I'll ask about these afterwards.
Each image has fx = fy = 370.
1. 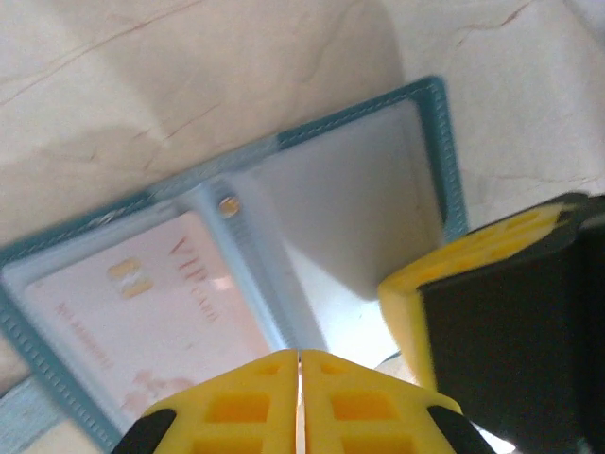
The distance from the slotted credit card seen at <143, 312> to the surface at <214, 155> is 0.054 m.
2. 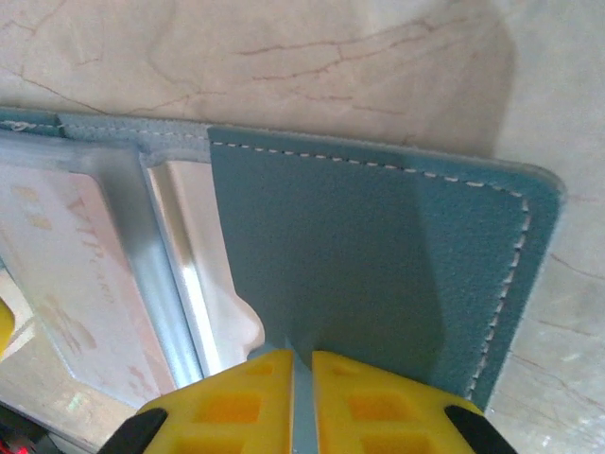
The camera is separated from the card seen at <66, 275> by 0.105 m.
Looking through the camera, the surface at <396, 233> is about 0.065 m away.
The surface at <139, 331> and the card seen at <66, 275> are 0.027 m apart.
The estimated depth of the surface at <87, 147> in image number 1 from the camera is 0.106 m.
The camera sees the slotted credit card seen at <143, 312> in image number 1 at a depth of 0.115 m.
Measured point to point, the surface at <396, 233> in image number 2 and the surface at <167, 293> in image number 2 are 0.063 m apart.
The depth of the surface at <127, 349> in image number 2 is 0.111 m.
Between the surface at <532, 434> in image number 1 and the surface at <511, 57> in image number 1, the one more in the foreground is the surface at <532, 434> in image number 1.
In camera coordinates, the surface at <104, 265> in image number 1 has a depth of 0.108 m.
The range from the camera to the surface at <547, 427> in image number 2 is 0.076 m.
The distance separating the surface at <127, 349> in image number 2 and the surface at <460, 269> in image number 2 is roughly 0.097 m.
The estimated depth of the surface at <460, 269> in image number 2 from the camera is 0.063 m.
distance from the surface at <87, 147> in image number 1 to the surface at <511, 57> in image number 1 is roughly 0.149 m
